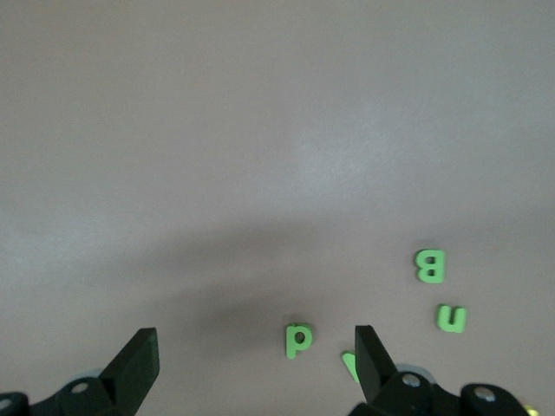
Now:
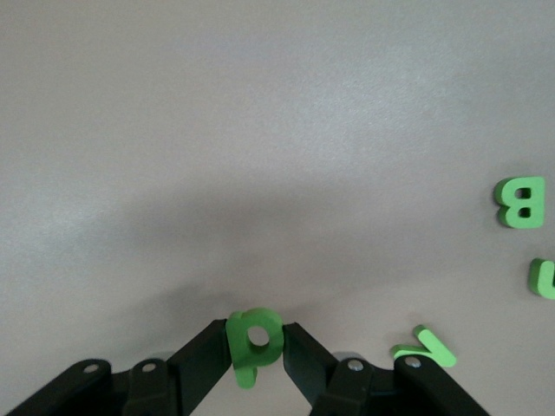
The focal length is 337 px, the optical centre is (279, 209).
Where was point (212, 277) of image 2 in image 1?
out of view
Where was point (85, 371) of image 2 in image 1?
on the gripper
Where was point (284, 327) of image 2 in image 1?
on the gripper
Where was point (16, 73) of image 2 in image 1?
out of view
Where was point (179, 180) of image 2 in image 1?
out of view
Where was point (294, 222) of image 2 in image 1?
out of view
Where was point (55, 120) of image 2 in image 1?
out of view
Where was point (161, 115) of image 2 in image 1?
out of view
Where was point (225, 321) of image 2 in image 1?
on the gripper
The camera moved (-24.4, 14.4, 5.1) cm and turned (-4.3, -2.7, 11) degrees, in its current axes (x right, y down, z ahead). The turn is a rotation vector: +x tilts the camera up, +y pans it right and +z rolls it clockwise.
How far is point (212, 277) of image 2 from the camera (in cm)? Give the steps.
Match in image 1: out of view, so can't triangulate
Depth ≈ 20.6 cm
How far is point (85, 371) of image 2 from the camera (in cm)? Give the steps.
Match in image 1: it moves with the camera, so can't triangulate
Depth ≈ 10.7 cm
